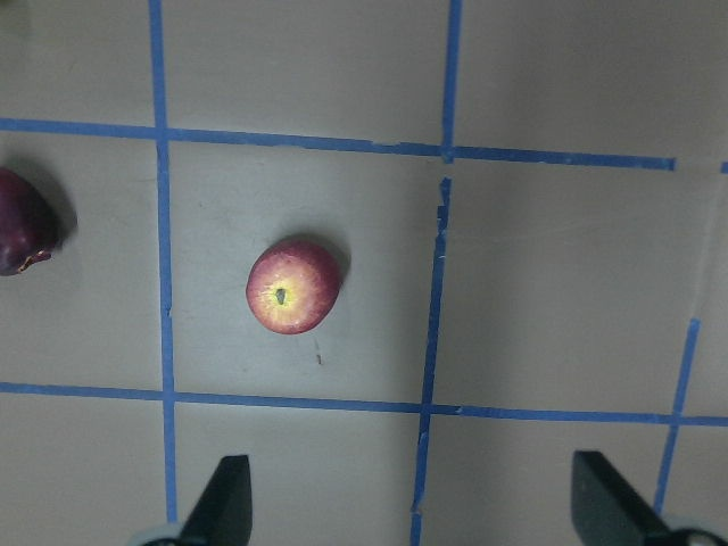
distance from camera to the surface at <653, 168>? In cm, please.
44.7 cm
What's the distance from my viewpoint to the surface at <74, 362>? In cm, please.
47.9 cm
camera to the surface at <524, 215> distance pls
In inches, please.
17.9 in
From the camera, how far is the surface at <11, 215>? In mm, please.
402 mm
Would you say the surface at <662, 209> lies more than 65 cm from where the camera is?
no
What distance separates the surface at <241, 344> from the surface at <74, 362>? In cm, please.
15.3 cm
